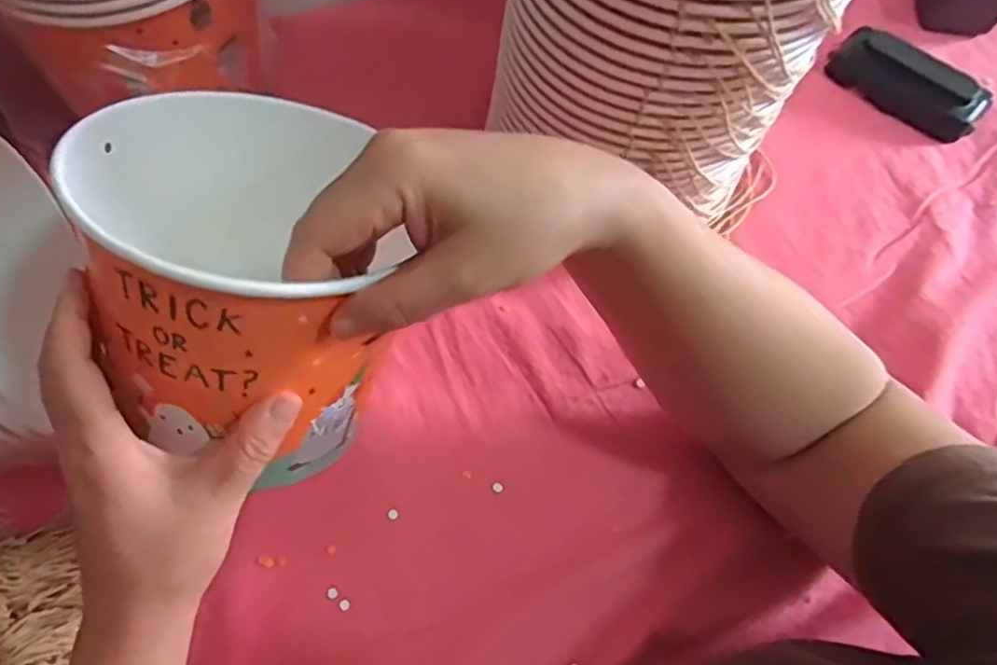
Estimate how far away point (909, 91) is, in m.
0.460
